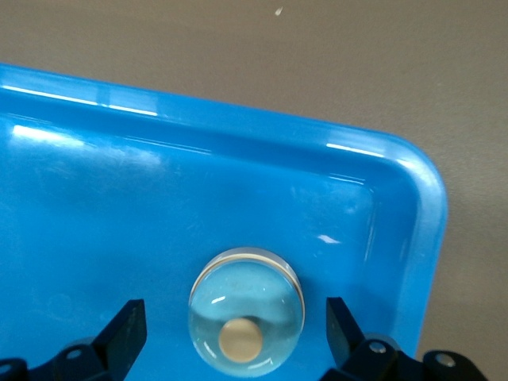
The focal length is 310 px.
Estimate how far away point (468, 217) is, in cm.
17.1
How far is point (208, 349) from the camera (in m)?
0.145
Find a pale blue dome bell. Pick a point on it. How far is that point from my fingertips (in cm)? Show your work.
Where the fingertips would meet: pixel (235, 303), depth ≈ 16.4 cm
Pale blue dome bell: pixel (246, 312), depth ≈ 14.1 cm
Forward = object depth - fingertip depth = 14.1 - 16.4 = -2.3 cm
Right of the fingertips ≈ 0.6 cm
Down from the fingertips ≈ -0.4 cm
Straight-line distance = √(forward² + right² + down²) = √((-2.3)² + 0.6² + (-0.4)²) = 2.4 cm
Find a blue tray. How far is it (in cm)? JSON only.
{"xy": [425, 237], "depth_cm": 14.3}
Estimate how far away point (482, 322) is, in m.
0.174
